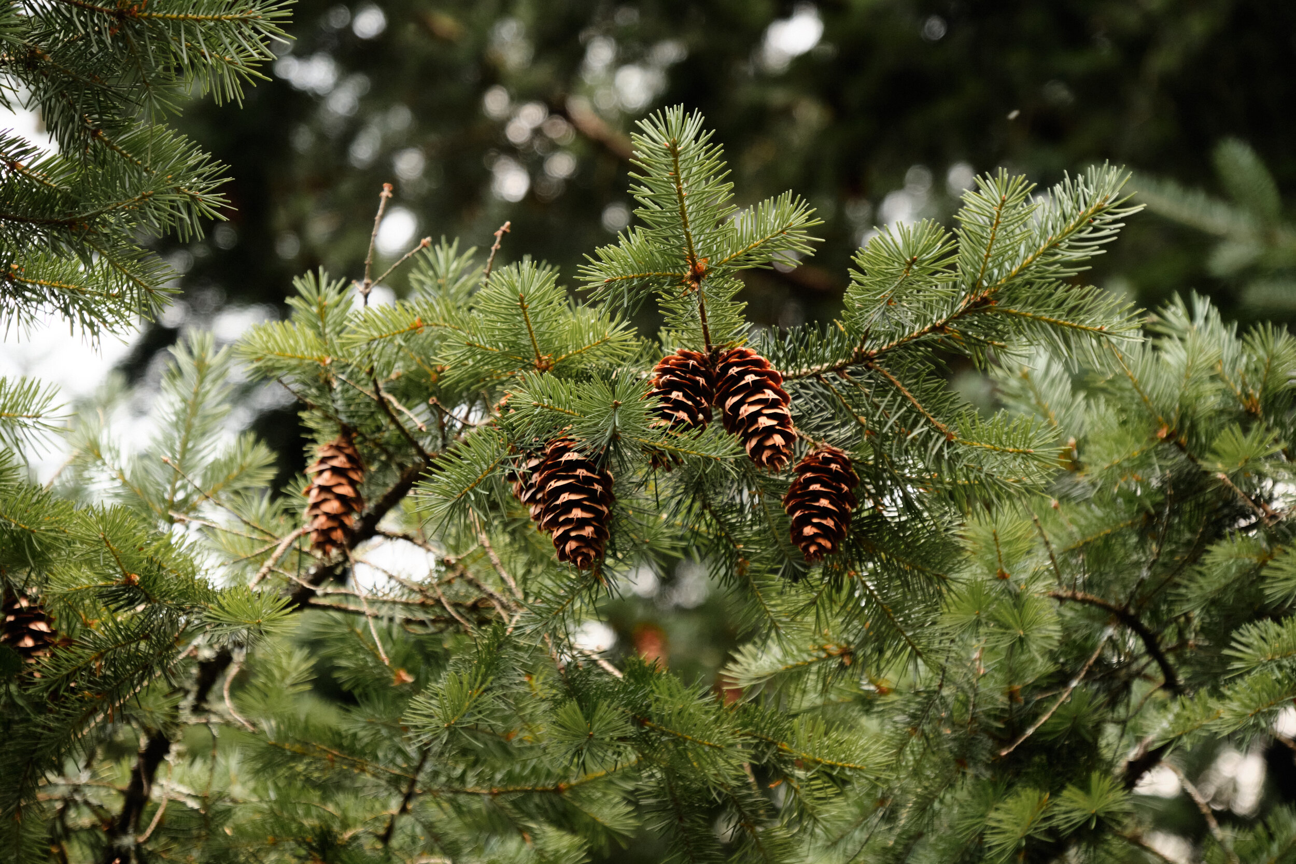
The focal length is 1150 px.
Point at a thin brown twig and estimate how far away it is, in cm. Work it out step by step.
Location: (1063, 694)
Edges: (1001, 756), (1115, 628)
Apparent size = sqrt((1115 - 1001)^2 + (756 - 628)^2) = 171 px
Physical size: about 9.3 cm
Depth = focal length * physical size / apparent size = 1150 * 9.3 / 171 = 62.5 cm
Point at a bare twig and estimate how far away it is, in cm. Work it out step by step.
Location: (1134, 627)
Edges: (1050, 591), (1182, 688)
Apparent size = sqrt((1182 - 1050)^2 + (688 - 591)^2) = 164 px
Physical size: about 9.2 cm
Depth = focal length * physical size / apparent size = 1150 * 9.2 / 164 = 64.5 cm
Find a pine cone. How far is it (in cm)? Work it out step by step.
Location: (574, 503)
Edges: (560, 438), (587, 569)
Apparent size = sqrt((587 - 560)^2 + (569 - 438)^2) = 134 px
Physical size: about 5.9 cm
Depth = focal length * physical size / apparent size = 1150 * 5.9 / 134 = 50.6 cm
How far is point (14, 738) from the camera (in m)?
0.537
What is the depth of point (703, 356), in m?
0.539
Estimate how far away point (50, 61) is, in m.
0.522
